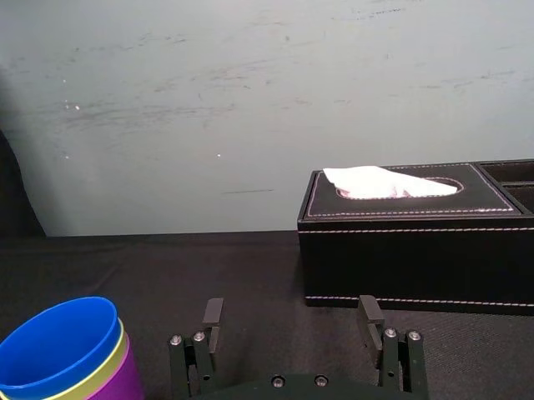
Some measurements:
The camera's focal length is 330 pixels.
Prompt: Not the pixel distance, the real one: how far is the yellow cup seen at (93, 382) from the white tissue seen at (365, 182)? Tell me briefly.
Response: Estimated: 25.7 cm.

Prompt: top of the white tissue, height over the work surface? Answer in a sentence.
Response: Its top is 11.1 cm up.

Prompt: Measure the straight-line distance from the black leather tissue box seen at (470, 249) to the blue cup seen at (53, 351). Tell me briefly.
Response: Looks like 30.5 cm.

